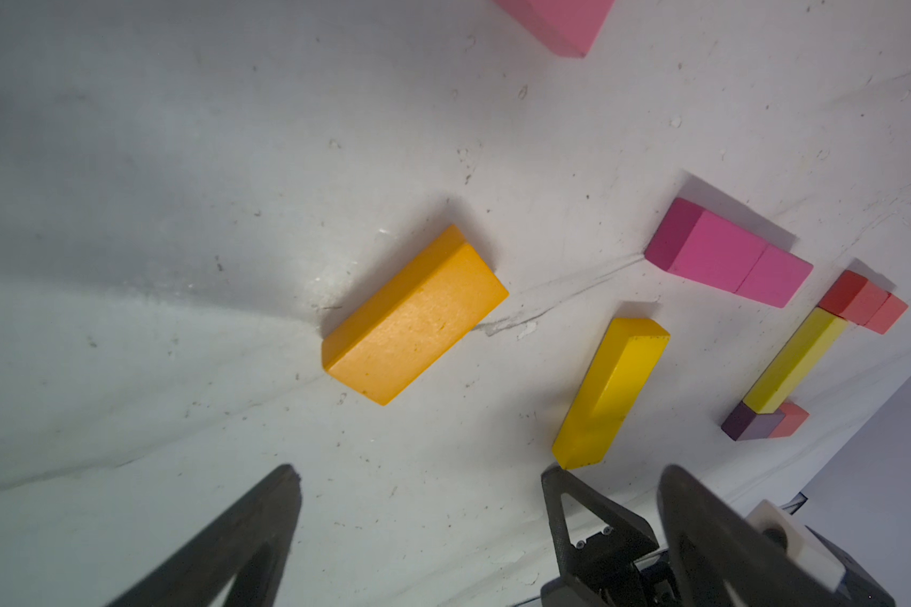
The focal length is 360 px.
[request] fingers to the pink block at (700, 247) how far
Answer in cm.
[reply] 12.8 cm
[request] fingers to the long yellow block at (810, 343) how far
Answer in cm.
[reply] 30.0 cm
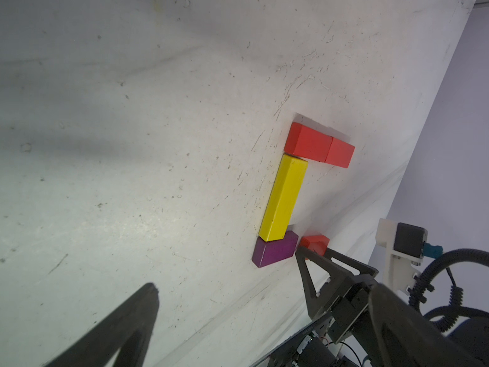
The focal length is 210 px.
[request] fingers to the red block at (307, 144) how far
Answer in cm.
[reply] 15.4 cm
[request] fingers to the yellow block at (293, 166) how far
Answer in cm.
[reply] 13.9 cm
